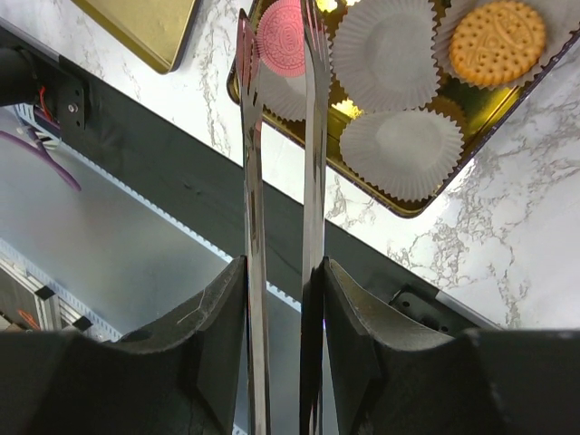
Gripper fingertips to the pink round cookie, straight line: at most 10 cm? Yes or no? No.
Which horizontal direction does the pink round cookie take toward the orange round in this image, right or left? right
Does moving the gripper forward 30 cm result in the fingertips stopping short of the orange round? Yes or no? No.
